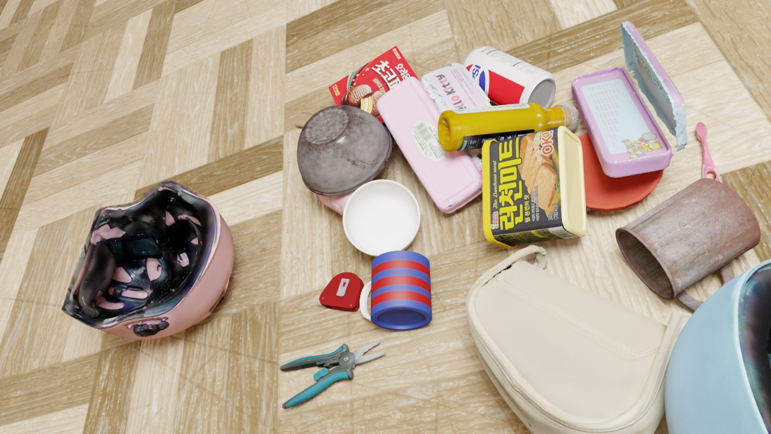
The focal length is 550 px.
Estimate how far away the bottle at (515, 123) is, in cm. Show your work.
Edges: (438, 131), (578, 118)
Real span ≈ 18.5 cm
Apparent span = √((578 − 438)² + (131 − 118)²) = 141 px
Depth = focal length × real span / apparent span = 550 × 18.5 / 141 = 72.2 cm
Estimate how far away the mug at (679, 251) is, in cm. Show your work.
Edges: (643, 282), (734, 191)
Real span ≈ 13.5 cm
Apparent span = √((734 − 643)² + (282 − 191)²) = 129 px
Depth = focal length × real span / apparent span = 550 × 13.5 / 129 = 57.6 cm
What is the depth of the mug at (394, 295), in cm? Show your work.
Edges: (399, 250), (399, 330)
Real span ≈ 10.2 cm
Apparent span = 330 − 250 = 80 px
Depth = focal length × real span / apparent span = 550 × 10.2 / 80 = 70.1 cm
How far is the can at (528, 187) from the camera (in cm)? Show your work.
Edges: (535, 132), (535, 242)
Real span ≈ 13.2 cm
Apparent span = 242 − 132 = 110 px
Depth = focal length × real span / apparent span = 550 × 13.2 / 110 = 66.0 cm
